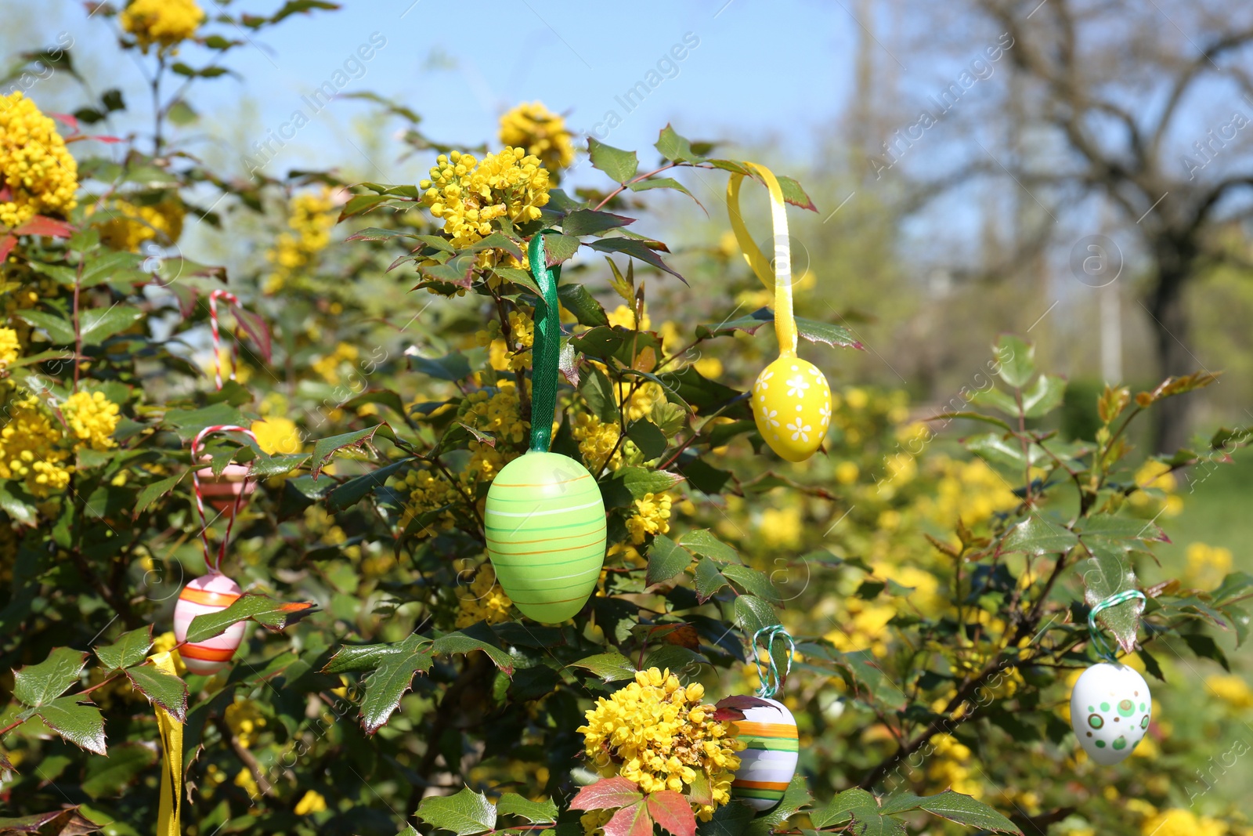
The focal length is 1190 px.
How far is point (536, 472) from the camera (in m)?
0.418
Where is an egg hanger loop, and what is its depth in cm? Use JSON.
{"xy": [544, 347], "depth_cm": 43.4}
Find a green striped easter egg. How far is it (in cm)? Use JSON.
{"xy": [547, 534], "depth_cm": 41.0}
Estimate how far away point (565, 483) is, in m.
0.418
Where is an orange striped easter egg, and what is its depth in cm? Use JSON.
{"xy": [766, 754], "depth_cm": 43.2}
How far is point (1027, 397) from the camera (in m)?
0.634
